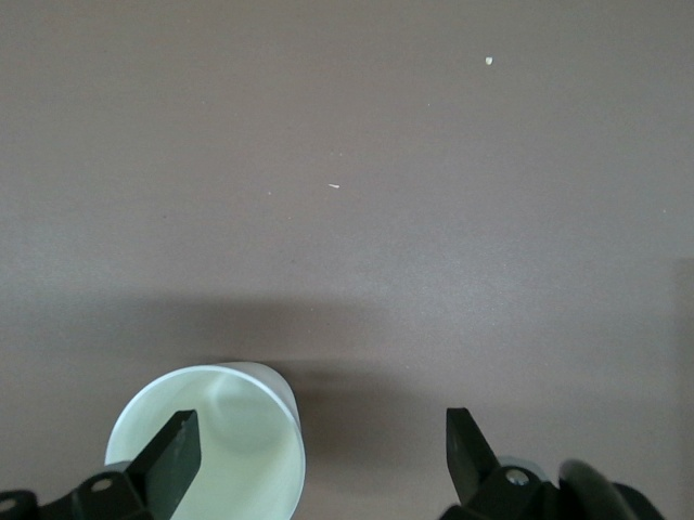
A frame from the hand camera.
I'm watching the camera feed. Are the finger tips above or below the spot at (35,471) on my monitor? above
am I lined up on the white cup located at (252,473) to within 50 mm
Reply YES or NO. NO
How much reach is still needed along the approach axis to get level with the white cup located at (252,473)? about 5.2 cm
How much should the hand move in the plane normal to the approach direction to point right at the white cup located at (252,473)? left 4.1 cm, down 6.0 cm
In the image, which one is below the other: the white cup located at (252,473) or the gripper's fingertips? the white cup located at (252,473)
